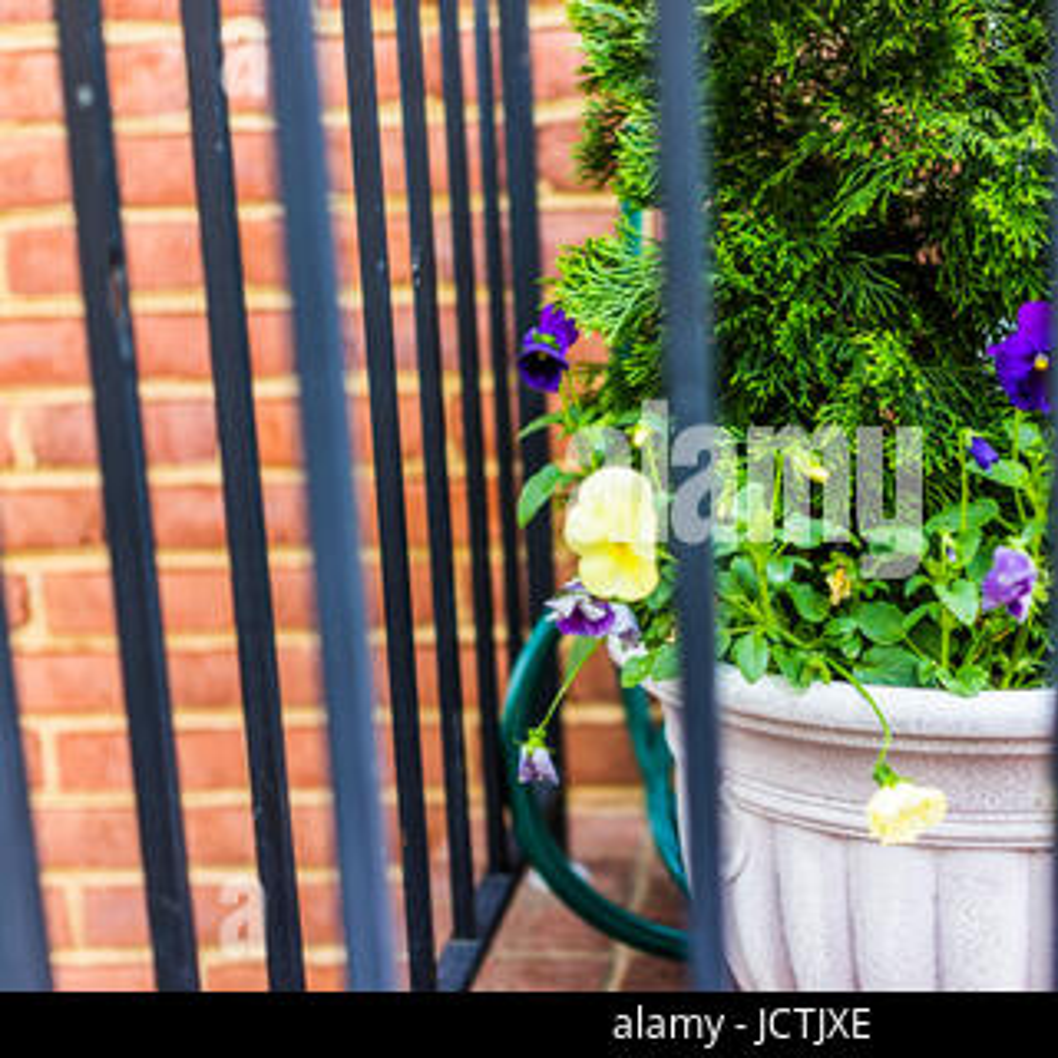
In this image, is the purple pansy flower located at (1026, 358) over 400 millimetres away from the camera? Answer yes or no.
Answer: yes
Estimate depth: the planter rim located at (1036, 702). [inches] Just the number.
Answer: 39.1
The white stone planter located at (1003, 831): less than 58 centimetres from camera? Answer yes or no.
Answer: no
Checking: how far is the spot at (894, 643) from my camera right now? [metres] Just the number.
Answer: 1.057
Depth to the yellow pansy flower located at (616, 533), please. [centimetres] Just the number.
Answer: 95.1
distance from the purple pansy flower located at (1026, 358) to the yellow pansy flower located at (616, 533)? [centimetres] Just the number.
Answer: 25.0
